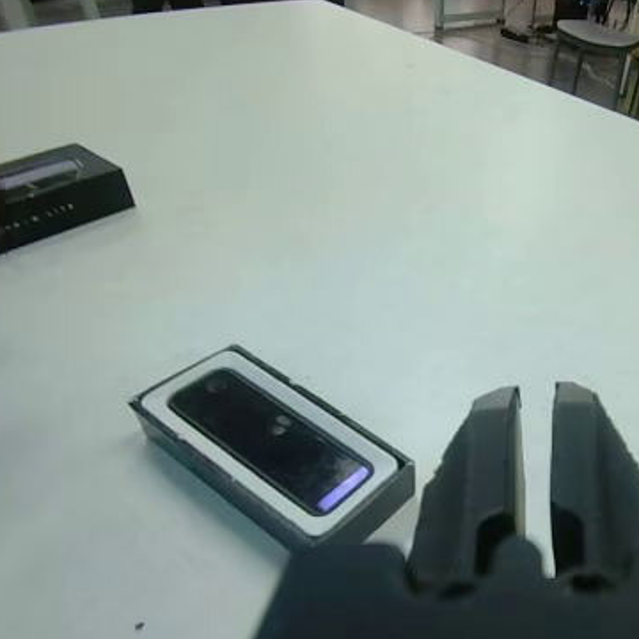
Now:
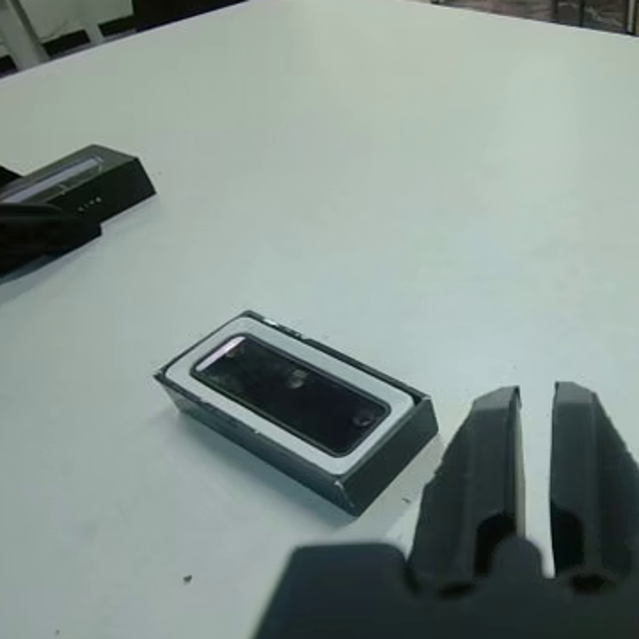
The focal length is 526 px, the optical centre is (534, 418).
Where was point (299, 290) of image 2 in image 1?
[285, 323]
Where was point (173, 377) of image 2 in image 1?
[148, 406]
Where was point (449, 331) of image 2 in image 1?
[434, 389]
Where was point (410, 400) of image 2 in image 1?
[395, 463]
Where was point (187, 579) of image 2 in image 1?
[139, 626]
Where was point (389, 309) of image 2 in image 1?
[376, 358]
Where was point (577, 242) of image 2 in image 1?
[563, 316]
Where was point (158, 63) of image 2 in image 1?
[159, 50]
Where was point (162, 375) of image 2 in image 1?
[137, 403]
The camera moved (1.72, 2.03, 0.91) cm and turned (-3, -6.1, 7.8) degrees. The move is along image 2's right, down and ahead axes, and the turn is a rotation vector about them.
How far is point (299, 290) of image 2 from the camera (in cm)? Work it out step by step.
In image 1: (285, 323)
Lens distortion: small
Corrected for the turn = (285, 323) rotated by (3, 6.1, -7.8) degrees = (337, 329)
Disparity in y = 329 - 290 = 39 px
Pixels from centre = 329 - 418 = -89 px
Depth = (focal length * move down - pixels from centre * move ahead) / disparity = (526 * 2.03 - (-89) * 0.91) / 39 = (1067.78 - (-80.99)) / 39 = 1148.77 / 39 = 29.5 cm
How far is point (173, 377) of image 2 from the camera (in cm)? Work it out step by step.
In image 1: (148, 406)
Lens distortion: small
Corrected for the turn = (148, 406) rotated by (3, 6.1, -7.8) degrees = (228, 426)
Disparity in x = 228 - 173 = 55 px
Pixels from centre = 228 - 534 = -306 px
Depth = (focal length * move right - pixels from centre * move ahead) / disparity = (526 * 1.72 - (-306) * 0.91) / 55 = (904.72 - (-278.46)) / 55 = 1183.18 / 55 = 21.5 cm
